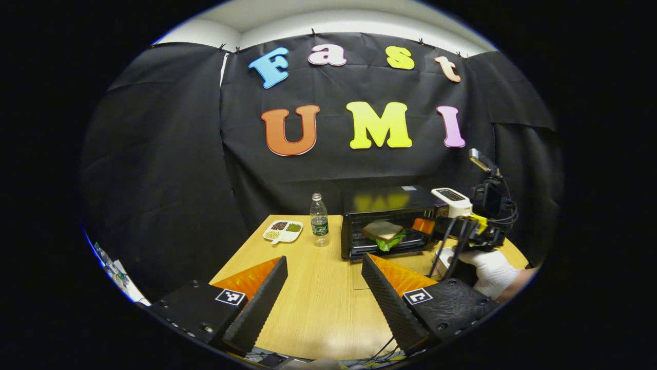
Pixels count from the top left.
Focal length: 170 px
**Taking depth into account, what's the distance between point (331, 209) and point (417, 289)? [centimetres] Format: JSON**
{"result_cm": 82.4}

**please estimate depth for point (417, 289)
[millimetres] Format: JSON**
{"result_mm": 75}

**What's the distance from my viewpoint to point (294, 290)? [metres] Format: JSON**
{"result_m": 0.368}

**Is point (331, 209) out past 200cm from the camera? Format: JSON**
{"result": false}

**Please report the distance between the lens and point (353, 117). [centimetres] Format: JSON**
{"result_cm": 78.8}

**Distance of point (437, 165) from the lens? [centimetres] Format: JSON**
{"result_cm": 77.5}

